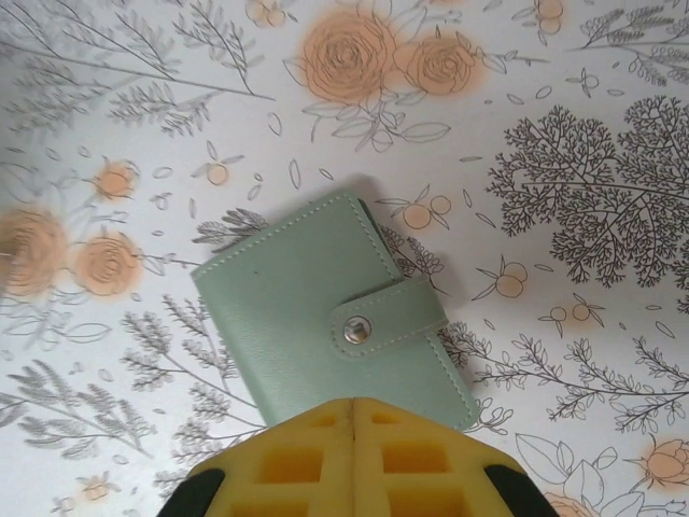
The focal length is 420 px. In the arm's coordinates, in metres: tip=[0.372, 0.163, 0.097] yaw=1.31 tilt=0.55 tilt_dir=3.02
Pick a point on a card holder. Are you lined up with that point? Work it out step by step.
Card holder: pixel (311, 313)
Going straight down, the gripper lands at: (364, 371)
Offset right in the image ≈ -0.019 m
Offset up in the image ≈ 0.022 m
Image right, in the arm's axes = (cos(yaw), sin(yaw)) = (cos(1.31), sin(1.31)) = (0.258, 0.966)
Image up, in the arm's axes = (-sin(yaw), cos(yaw)) = (-0.966, 0.258)
Move = offset right * image right + offset up * image up = -0.019 * (0.258, 0.966) + 0.022 * (-0.966, 0.258) = (-0.026, -0.013) m
Goal = tip + move = (0.372, 0.163) + (-0.026, -0.013) = (0.346, 0.150) m
Distance to move = sqrt((-0.026)^2 + (-0.013)^2) = 0.029 m
Lined up (within 0.02 m)? 0.029 >= 0.02, so no
